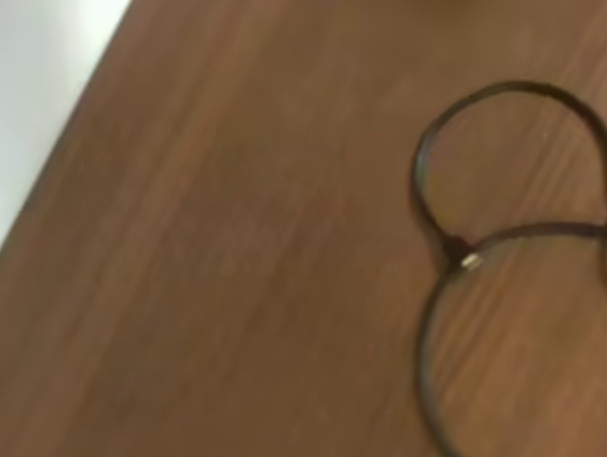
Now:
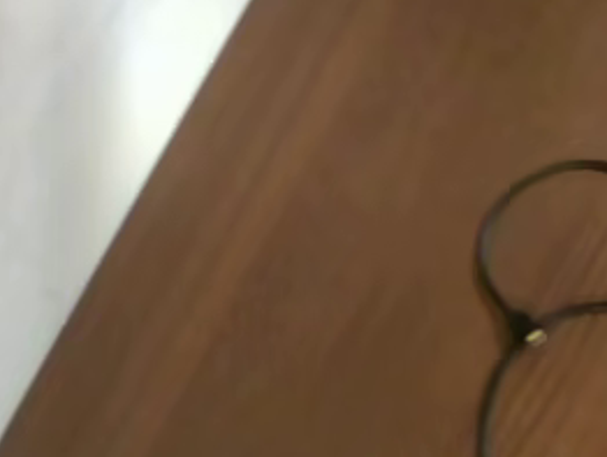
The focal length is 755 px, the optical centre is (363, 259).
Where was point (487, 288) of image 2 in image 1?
[423, 211]
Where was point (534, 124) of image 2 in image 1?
[468, 44]
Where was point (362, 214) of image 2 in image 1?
[295, 141]
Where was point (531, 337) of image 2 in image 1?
[467, 261]
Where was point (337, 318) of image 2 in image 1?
[272, 248]
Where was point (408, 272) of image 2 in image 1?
[343, 199]
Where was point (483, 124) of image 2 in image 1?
[416, 45]
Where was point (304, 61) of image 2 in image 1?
out of view
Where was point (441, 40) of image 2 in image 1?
out of view
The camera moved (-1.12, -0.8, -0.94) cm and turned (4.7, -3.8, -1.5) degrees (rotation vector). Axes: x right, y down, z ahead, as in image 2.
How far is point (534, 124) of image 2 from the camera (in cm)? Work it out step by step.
Same point in image 1: (468, 44)
Lens distortion: small
With the camera's turn undone = (468, 44) rotated by (-4.7, 3.8, 1.5) degrees = (522, 111)
Shift in y = 111 - 124 = -13 px
Pixels from centre = 111 - 259 = -148 px
Depth = (focal length · move down - pixels from centre · move ahead) / shift = (755 · (-0.8) - (-148) · (-0.94)) / (-13) = (-604 - 139.12) / (-13) = -743.12 / (-13) = 57.2 cm
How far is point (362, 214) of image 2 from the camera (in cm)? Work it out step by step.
Same point in image 1: (295, 141)
Lens distortion: small
With the camera's turn undone = (295, 141) rotated by (-4.7, 3.8, 1.5) degrees = (348, 203)
Shift in x = 348 - 362 = -14 px
Pixels from centre = 348 - 363 = -15 px
Depth = (focal length · move right - pixels from centre · move ahead) / shift = (755 · (-1.12) - (-15) · (-0.94)) / (-14) = (-845.6 - 14.1) / (-14) = -859.7 / (-14) = 61.4 cm
